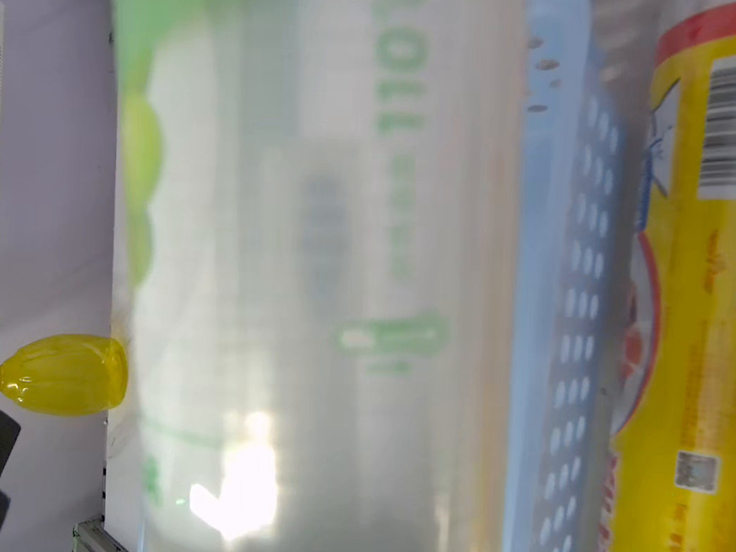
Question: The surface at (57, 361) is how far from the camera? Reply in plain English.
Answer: The z-distance from the camera to the surface at (57, 361) is 478 mm.

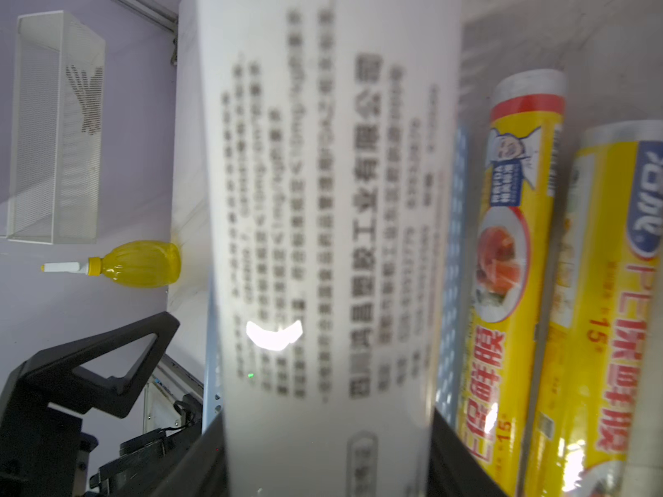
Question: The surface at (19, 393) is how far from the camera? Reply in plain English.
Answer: The z-distance from the camera to the surface at (19, 393) is 155 mm.

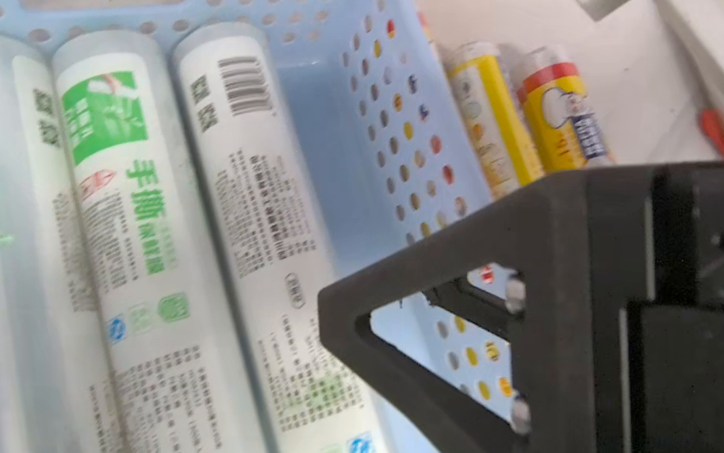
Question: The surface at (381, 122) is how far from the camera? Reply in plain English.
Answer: The z-distance from the camera to the surface at (381, 122) is 277 mm.

